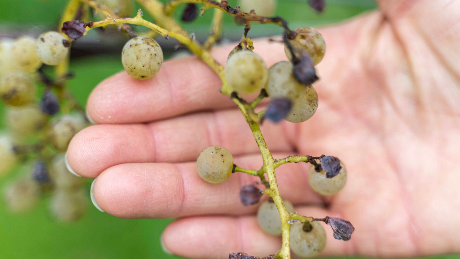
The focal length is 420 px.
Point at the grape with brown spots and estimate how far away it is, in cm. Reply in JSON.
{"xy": [142, 57], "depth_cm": 14.1}
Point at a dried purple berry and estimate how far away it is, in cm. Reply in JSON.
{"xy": [304, 69], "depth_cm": 11.3}
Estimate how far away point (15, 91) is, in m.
0.16
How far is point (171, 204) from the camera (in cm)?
16.1
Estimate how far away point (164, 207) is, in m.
0.16
